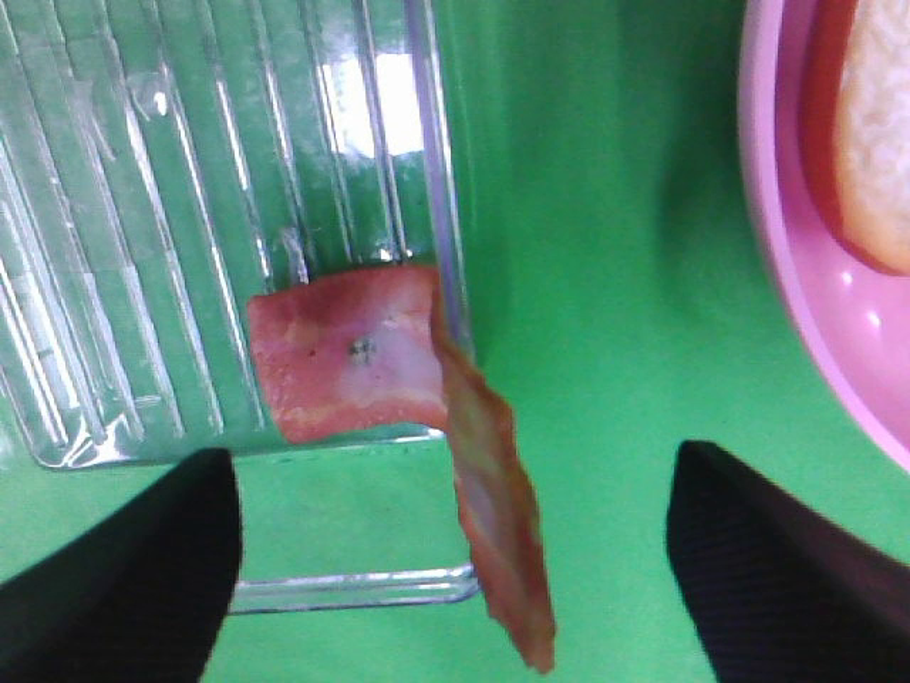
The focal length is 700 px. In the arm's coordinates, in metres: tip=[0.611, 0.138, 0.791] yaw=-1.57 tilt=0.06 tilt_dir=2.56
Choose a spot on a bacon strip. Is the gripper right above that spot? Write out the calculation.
Bacon strip: pixel (357, 357)
Going straight down, the gripper lands at: (456, 342)
Offset right in the picture ~ -0.025 m
Offset up in the picture ~ -0.004 m
Picture right, in the arm's axes = (cos(yaw), sin(yaw)) = (cos(-1.57), sin(-1.57)) = (0.001, -1.000)
Picture up, in the arm's axes = (-sin(yaw), cos(yaw)) = (1.000, 0.001)
Move = offset right * picture right + offset up * picture up = -0.025 * (0.001, -1.000) + (-0.004) * (1.000, 0.001) = (-0.004, 0.025) m
New position = tip + move = (0.611, 0.138) + (-0.004, 0.025) = (0.607, 0.163) m
Length of the move = sqrt((-0.004)**2 + 0.025**2) = 0.025 m
Lined up (within 0.02 m)? 0.025 >= 0.02, so no
